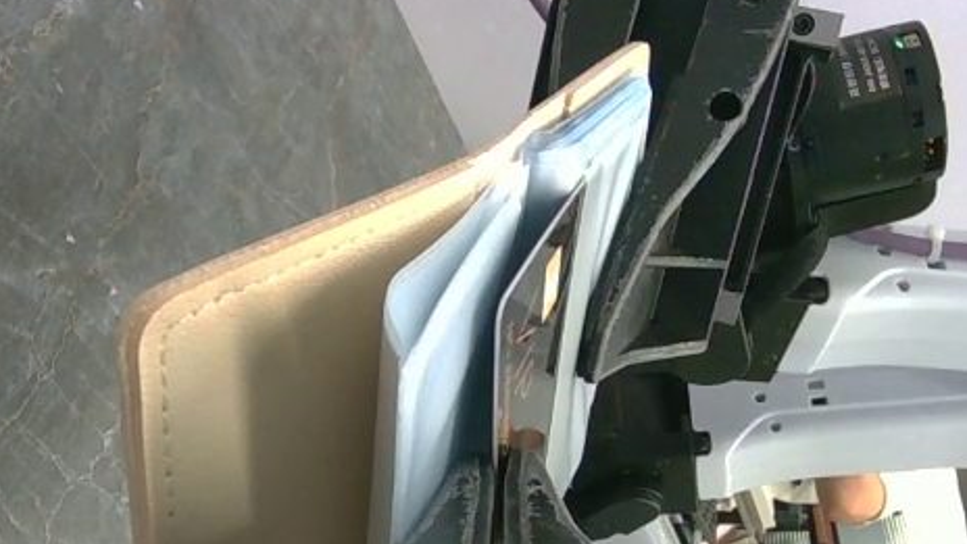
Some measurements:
Q: lateral delta fingertips to the beige card holder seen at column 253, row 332
Report lengths in cm.
A: left 2.6
Q: How far does the beige card holder lie from the point of view of this shot (cm)?
A: 9.9
